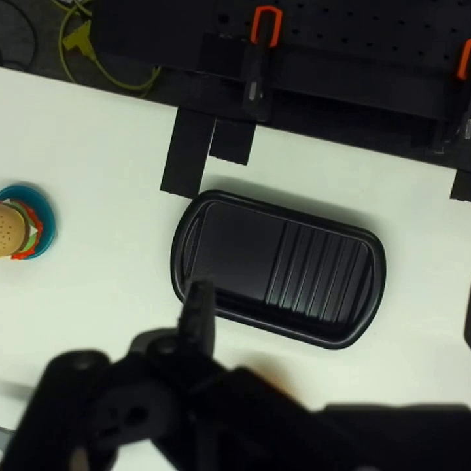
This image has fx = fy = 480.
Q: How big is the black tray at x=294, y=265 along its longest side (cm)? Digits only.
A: 26.0
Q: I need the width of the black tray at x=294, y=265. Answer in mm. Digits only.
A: 151
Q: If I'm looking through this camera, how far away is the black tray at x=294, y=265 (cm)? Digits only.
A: 59.6
